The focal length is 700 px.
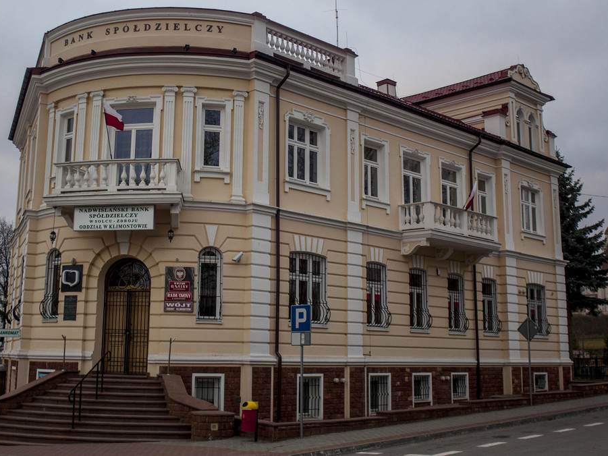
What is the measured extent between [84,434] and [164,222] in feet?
18.2

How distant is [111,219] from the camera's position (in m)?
17.9

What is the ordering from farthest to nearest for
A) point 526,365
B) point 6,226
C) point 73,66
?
1. point 6,226
2. point 526,365
3. point 73,66

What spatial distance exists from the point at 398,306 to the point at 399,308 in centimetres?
9

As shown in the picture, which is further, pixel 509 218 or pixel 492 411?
pixel 509 218

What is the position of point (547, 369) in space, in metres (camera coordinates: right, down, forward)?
(9.70, 5.66, 27.59)

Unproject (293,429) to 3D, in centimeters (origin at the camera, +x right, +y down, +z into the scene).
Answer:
(-23, 437, 1532)

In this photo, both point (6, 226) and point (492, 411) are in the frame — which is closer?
point (492, 411)

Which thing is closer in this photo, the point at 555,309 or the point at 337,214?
the point at 337,214

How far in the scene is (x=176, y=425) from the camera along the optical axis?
1575 cm

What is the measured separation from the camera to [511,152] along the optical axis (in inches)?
1084

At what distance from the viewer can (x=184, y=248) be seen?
1822cm

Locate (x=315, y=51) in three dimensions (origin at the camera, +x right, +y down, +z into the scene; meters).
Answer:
(0.35, -5.30, 21.15)

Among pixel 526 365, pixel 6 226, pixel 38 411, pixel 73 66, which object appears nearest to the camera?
pixel 38 411

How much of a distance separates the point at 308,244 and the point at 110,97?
670cm

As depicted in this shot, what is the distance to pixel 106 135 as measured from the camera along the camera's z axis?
19.1 metres

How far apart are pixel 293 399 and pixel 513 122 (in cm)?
1576

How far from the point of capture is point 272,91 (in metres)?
19.7

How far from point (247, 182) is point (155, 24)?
4.99 meters

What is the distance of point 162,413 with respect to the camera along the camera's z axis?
643 inches

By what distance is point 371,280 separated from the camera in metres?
21.8

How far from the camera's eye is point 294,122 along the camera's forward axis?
20.4m

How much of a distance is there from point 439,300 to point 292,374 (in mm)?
7024
